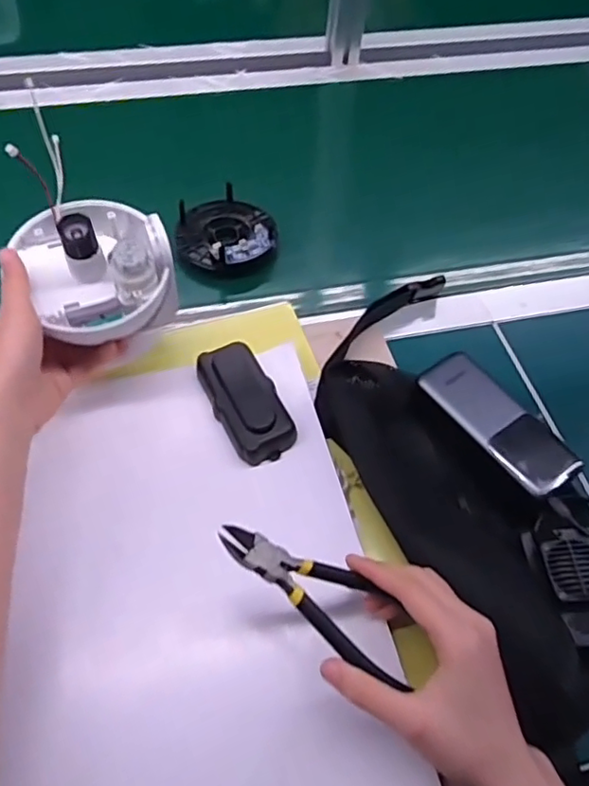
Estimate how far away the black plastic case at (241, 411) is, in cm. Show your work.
Opposite edges: (218, 348), (276, 460)
Real size: about 10.3 cm
Size in pixels = sqrt((276 - 218)^2 + (460 - 348)^2) = 126 px
Focal length: about 600 px
Depth = focal length * real size / size in pixels = 600 * 10.3 / 126 = 49.0 cm
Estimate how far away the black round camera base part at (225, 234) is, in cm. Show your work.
Opposite edges: (175, 229), (277, 229)
Real size: about 10.3 cm
Size in pixels = 277 - 175 = 102 px
Depth = focal length * real size / size in pixels = 600 * 10.3 / 102 = 60.6 cm
